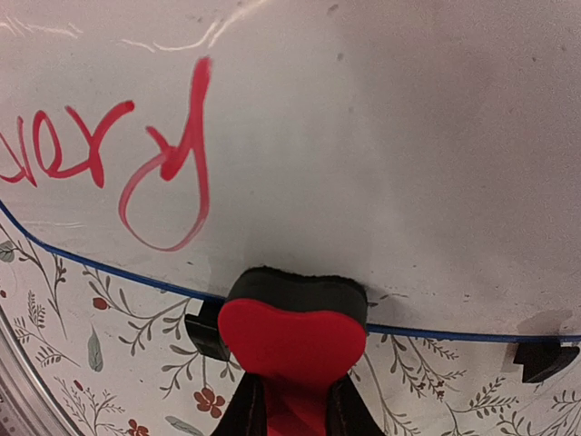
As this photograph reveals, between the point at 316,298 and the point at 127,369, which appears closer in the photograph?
the point at 316,298

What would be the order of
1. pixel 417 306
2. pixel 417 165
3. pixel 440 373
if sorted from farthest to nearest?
pixel 440 373 > pixel 417 306 > pixel 417 165

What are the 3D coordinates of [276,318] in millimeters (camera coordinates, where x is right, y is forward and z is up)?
(-4, 73, -25)

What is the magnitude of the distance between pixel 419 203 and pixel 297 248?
34 mm

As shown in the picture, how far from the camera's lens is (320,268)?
0.277ft

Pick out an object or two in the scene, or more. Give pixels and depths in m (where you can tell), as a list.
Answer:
- red eraser (292, 339): 0.074 m
- red writing (97, 162)

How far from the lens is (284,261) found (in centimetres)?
8.6

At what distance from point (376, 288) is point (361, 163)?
0.041m

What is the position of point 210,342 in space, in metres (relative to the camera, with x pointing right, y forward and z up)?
(-0.031, 0.109, -0.048)

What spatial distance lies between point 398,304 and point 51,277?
18.4cm

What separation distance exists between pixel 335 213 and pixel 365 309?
2.6 cm

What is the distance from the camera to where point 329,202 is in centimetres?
7.2

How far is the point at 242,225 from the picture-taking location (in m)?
0.081

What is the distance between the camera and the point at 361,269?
8.3cm

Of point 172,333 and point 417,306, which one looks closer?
point 417,306

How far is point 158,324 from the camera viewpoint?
137mm

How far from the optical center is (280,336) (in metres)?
0.075

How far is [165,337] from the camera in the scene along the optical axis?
5.39 inches
